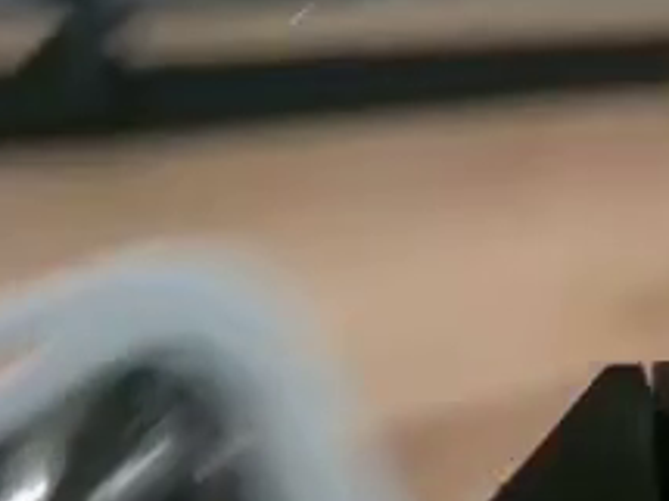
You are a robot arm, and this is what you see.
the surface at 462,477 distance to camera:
11.0 inches
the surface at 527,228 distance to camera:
12.4 inches
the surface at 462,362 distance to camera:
11.6 inches
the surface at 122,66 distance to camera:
11.3 inches
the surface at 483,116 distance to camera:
13.0 inches
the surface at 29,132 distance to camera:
11.6 inches
